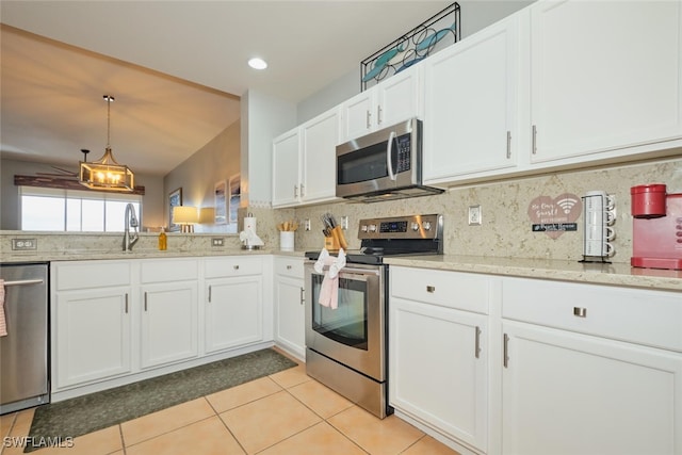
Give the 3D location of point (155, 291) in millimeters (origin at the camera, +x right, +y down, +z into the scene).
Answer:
(-1324, 455, 2244)

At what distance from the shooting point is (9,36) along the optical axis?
8.25ft

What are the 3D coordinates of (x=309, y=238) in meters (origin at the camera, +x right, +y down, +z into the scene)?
(-0.33, 0.11, 3.31)

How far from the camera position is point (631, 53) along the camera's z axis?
45.7 inches

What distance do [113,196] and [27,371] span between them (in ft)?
22.1

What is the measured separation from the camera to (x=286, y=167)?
3061 mm

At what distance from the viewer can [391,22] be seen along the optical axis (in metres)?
2.22

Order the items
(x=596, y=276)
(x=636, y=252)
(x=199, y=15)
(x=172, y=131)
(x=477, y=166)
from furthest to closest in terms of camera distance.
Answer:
(x=172, y=131)
(x=199, y=15)
(x=477, y=166)
(x=636, y=252)
(x=596, y=276)

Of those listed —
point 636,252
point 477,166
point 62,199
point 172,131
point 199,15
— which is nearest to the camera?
point 636,252

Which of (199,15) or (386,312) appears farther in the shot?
(199,15)

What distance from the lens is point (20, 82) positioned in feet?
10.8

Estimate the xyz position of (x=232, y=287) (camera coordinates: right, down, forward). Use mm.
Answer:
(-897, 495, 2615)

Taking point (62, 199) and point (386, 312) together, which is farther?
point (62, 199)

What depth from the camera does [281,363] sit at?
2490mm

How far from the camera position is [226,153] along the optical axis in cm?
476

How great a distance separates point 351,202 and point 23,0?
2520 millimetres

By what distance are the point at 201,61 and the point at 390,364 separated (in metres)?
2.77

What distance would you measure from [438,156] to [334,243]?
964 millimetres

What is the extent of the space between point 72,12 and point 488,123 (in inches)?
106

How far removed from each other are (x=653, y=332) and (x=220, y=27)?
284 centimetres

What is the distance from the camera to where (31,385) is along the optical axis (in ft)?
6.02

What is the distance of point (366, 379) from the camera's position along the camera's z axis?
1.80 m

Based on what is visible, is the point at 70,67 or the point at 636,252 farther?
the point at 70,67
